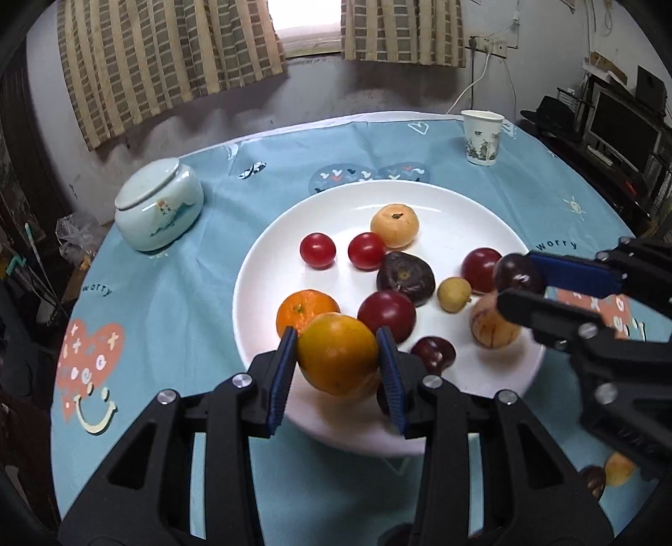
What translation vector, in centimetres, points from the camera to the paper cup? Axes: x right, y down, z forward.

21.7, -20.8, 29.8

